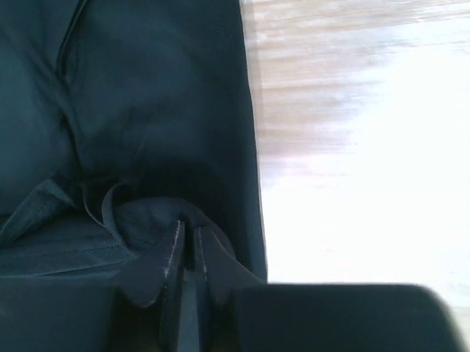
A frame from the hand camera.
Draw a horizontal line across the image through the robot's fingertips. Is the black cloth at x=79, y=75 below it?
No.

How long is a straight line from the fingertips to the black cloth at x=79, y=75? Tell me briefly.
The black cloth at x=79, y=75 is 104 millimeters away.

